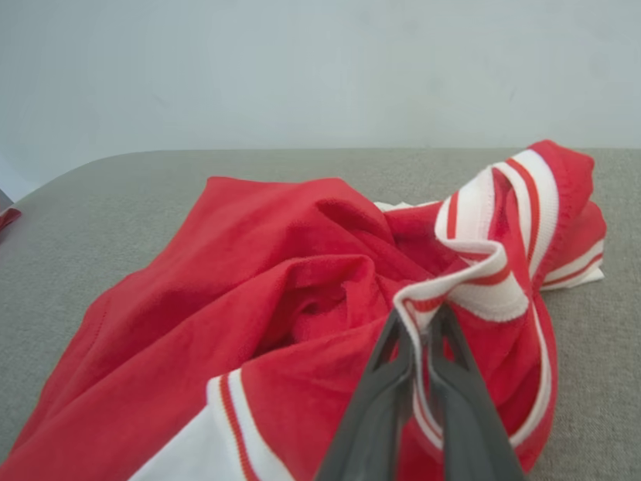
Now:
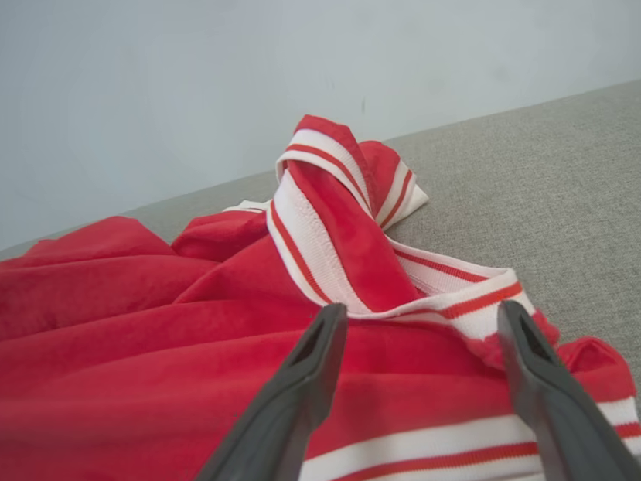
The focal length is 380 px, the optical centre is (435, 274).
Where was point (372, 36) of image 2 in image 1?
[548, 19]
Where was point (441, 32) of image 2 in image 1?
[628, 32]
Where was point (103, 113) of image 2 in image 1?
[248, 35]
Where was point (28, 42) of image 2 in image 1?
out of view
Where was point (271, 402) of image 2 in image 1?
on the gripper
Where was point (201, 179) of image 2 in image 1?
[324, 124]
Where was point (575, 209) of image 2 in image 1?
out of view
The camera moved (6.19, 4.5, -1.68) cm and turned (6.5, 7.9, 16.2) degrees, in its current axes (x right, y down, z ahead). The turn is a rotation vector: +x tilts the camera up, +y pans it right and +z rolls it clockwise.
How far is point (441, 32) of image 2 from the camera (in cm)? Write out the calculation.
Match in image 1: (628, 32)
Lens distortion: too large to triangulate
Depth ~ 42.1 cm
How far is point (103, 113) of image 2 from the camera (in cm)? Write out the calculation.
Match in image 1: (248, 35)
Lens distortion: too large to triangulate
Depth ~ 46.1 cm
